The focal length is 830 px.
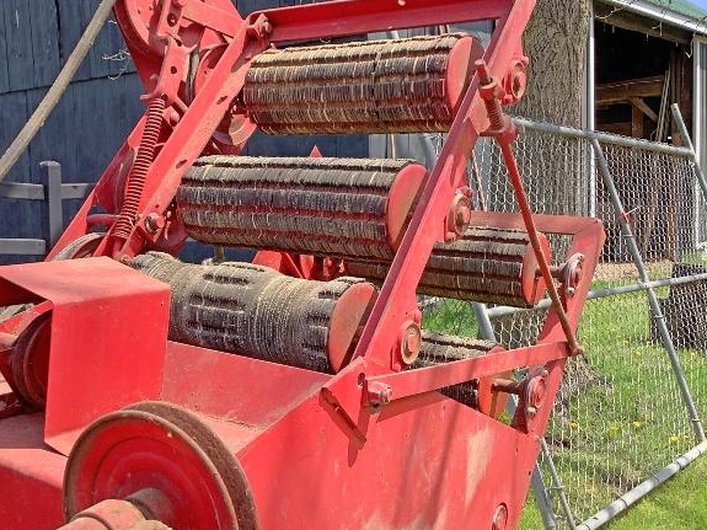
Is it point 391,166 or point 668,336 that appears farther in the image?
point 668,336

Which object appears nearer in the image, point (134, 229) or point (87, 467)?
point (87, 467)

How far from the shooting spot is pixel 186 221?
2.94 metres

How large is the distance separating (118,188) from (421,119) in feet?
3.90

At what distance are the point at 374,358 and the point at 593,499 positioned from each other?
2738 mm

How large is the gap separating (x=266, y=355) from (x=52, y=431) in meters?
0.61

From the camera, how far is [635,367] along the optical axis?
668cm

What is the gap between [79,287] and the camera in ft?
6.79

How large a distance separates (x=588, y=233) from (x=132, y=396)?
6.26ft

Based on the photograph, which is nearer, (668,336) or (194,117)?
(194,117)

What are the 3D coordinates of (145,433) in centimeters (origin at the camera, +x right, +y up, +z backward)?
(-38, -31, -152)

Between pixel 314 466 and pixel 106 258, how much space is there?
99 cm

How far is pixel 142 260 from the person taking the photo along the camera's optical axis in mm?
2735

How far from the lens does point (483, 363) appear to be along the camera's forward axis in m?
2.51

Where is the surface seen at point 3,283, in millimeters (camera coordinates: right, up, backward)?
(-905, -48, -2106)

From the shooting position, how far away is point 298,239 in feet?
8.90

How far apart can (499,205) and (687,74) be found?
12.2m

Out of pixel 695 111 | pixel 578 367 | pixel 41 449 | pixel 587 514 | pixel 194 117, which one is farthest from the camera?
pixel 695 111

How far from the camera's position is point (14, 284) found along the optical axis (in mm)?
2052

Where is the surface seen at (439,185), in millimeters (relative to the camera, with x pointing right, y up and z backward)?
(240, 224, -2350)

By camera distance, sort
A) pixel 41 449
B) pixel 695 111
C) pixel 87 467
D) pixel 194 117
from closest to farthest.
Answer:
1. pixel 87 467
2. pixel 41 449
3. pixel 194 117
4. pixel 695 111

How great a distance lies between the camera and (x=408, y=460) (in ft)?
7.42

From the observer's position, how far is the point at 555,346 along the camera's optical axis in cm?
299
